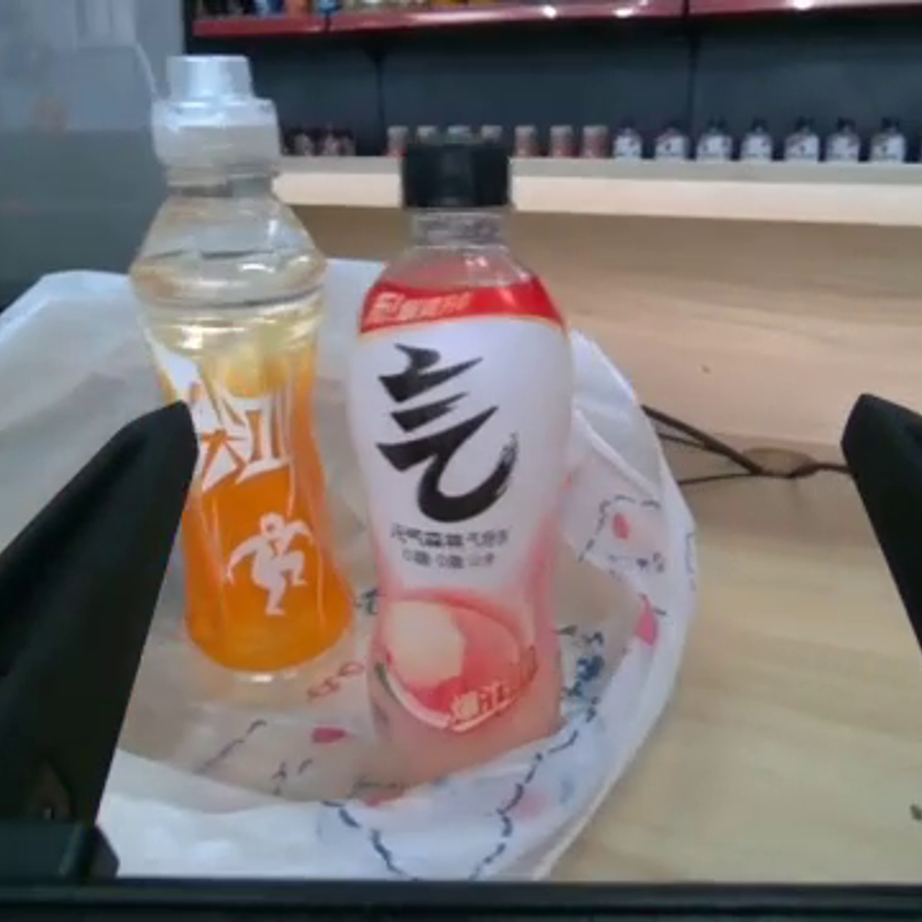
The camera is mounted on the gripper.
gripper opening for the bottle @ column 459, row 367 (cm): 5.9
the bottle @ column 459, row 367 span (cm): 18.5
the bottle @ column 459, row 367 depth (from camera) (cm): 21.4
